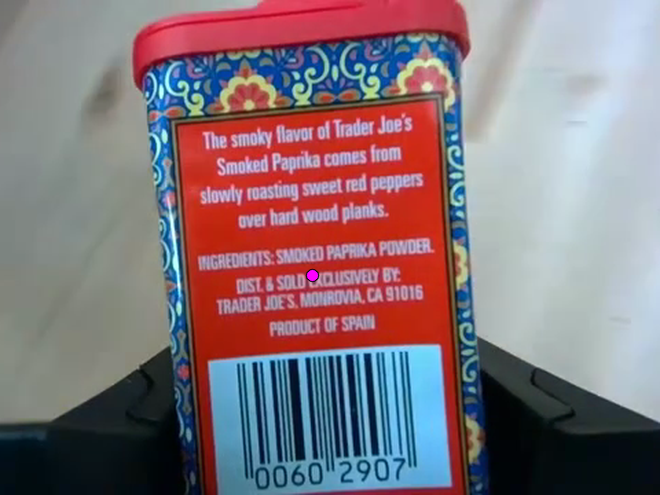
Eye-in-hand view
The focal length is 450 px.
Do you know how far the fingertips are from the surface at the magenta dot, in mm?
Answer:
About 53 millimetres
